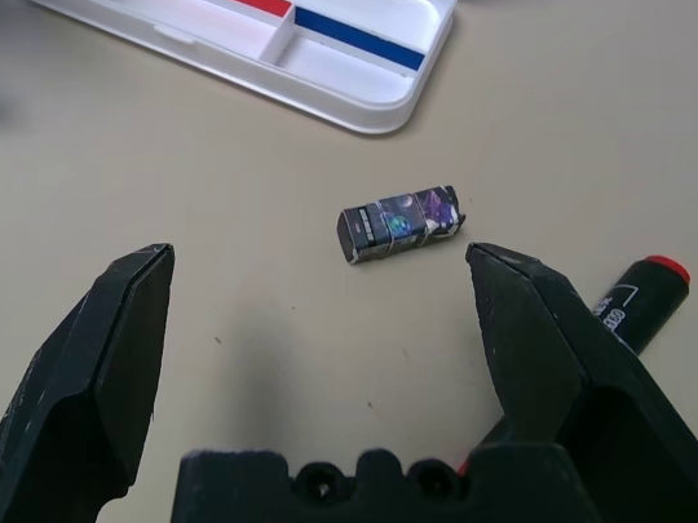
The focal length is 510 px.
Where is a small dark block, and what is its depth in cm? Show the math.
Location: (400, 222)
Endpoints: (340, 240), (458, 206)
Apparent size = √((458 − 340)² + (240 − 206)²) = 123 px
Actual size ≈ 4.3 cm
Depth = focal length × actual size ÷ apparent size = 510 × 4.3 ÷ 123 = 17.8 cm
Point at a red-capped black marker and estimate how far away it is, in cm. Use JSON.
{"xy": [637, 313], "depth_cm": 16.6}
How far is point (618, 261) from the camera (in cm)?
18.3
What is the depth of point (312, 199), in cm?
19.3
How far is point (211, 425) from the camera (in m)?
0.16
